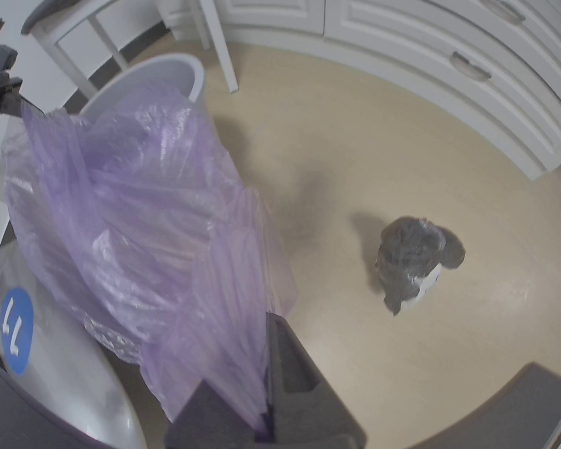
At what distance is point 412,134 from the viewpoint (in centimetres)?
40.2

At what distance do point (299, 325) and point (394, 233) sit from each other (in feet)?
0.68

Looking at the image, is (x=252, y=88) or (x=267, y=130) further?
(x=252, y=88)

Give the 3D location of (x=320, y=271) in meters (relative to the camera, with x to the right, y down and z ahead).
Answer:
(0.069, 0.080, 0.327)

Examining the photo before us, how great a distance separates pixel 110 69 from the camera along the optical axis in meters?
0.59

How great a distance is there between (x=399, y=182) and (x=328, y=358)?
354 millimetres

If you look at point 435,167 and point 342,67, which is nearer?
point 435,167

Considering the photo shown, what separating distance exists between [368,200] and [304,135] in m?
0.20

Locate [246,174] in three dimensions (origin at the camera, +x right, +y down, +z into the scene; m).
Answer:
(-0.068, -0.104, 0.391)

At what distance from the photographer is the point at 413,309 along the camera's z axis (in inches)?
11.66

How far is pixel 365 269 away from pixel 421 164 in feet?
0.91

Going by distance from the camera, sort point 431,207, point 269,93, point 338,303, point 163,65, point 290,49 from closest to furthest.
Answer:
point 163,65 → point 338,303 → point 431,207 → point 269,93 → point 290,49

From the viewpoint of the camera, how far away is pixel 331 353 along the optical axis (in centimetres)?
28.5

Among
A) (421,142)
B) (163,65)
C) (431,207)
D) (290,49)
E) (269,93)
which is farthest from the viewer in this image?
(290,49)

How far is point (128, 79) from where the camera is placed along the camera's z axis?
0.630 ft

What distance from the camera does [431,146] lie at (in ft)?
1.28

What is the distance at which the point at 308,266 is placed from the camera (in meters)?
0.33

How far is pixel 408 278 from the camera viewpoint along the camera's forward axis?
0.713 feet

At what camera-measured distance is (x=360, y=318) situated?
29.9cm

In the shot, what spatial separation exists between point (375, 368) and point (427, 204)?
319 mm

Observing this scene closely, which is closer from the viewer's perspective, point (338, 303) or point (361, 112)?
point (338, 303)

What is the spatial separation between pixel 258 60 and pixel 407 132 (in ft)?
1.67

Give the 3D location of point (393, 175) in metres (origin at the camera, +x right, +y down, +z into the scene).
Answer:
(0.237, -0.099, 0.372)
